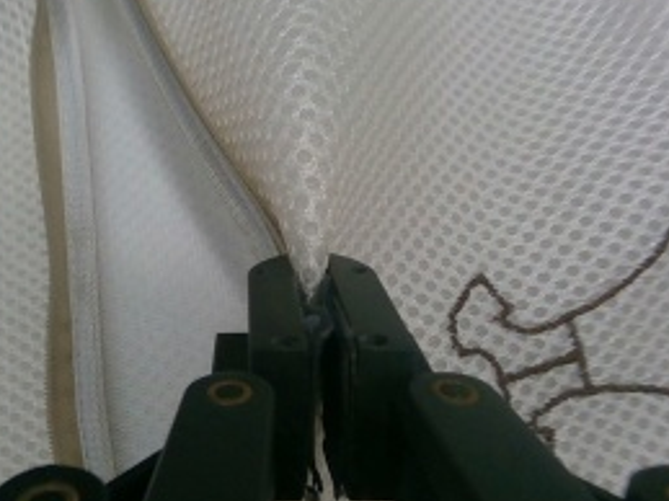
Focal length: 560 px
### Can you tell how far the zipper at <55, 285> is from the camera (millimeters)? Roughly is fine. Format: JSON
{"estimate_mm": 139}

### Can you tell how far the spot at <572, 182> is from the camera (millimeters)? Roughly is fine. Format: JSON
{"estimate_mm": 162}

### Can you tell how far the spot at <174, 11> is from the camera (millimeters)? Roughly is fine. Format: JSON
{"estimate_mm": 150}

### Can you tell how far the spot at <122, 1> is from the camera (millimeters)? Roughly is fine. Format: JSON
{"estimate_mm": 159}

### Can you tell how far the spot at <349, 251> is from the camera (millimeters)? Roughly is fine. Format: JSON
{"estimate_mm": 153}

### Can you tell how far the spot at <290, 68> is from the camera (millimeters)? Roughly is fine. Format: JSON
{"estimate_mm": 124}

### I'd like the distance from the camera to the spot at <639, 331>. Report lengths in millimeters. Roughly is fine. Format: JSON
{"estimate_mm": 150}

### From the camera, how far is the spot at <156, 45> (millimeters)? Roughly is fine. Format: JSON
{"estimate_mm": 155}

